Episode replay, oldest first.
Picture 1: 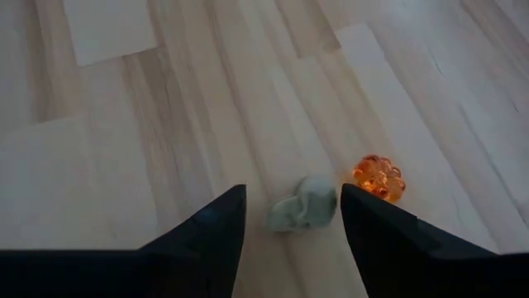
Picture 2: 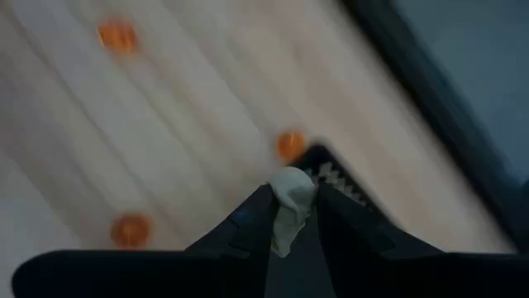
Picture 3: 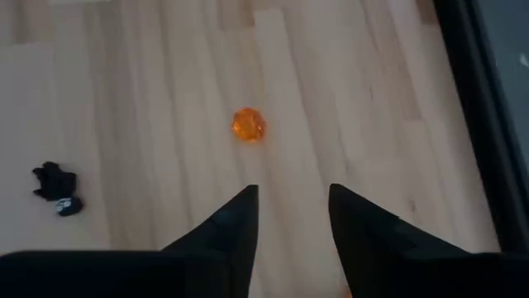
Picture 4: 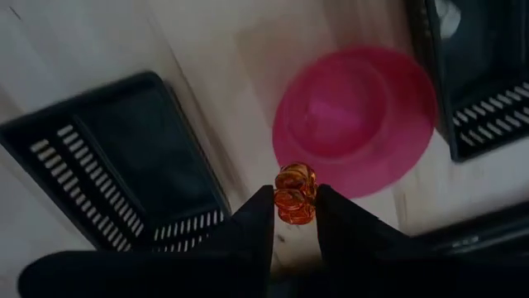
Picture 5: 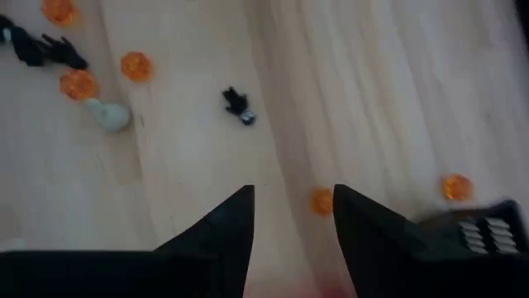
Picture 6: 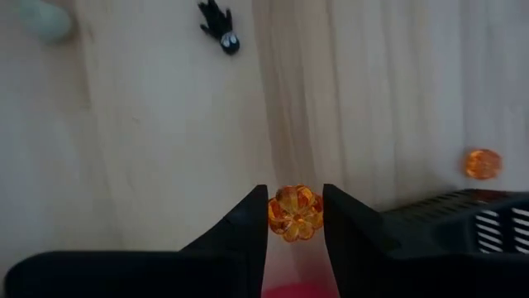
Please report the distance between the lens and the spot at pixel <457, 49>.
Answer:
19.3cm
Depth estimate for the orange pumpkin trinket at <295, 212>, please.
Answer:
11.0cm
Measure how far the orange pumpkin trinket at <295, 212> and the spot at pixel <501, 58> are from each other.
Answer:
20.6cm
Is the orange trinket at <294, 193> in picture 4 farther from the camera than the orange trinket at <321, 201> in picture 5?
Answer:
No
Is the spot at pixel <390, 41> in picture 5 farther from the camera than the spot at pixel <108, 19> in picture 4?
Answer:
Yes
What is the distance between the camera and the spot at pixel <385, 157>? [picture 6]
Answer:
19.8cm
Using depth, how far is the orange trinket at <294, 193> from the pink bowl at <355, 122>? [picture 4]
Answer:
15.2cm
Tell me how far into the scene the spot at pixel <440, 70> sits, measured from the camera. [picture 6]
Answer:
19.4cm
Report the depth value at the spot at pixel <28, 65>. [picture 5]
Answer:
20.5cm
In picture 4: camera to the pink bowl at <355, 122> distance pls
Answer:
23.0cm
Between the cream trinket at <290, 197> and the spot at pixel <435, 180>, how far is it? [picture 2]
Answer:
20.7cm
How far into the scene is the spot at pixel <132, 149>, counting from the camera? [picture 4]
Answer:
23.1cm
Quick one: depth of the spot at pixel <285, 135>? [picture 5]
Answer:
23.3cm
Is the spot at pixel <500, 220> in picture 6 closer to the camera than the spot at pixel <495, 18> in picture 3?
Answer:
Yes
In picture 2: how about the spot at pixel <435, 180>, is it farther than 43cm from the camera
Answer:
No
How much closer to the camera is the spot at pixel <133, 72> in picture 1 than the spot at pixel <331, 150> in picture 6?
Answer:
5.3cm
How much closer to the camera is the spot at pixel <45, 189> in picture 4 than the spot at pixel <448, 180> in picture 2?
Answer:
7.1cm
